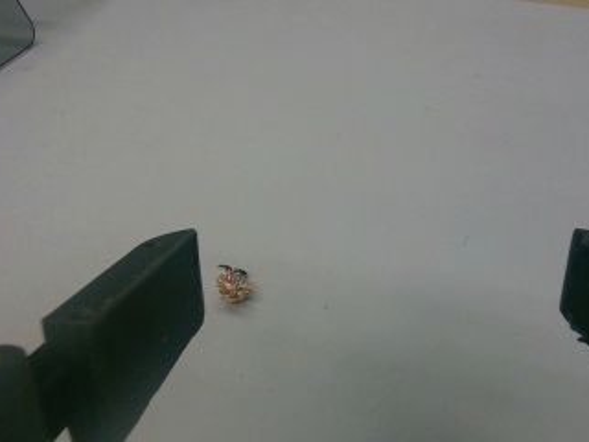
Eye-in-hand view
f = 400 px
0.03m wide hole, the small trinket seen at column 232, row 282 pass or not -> yes
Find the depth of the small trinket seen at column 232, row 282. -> approx. 0.169m
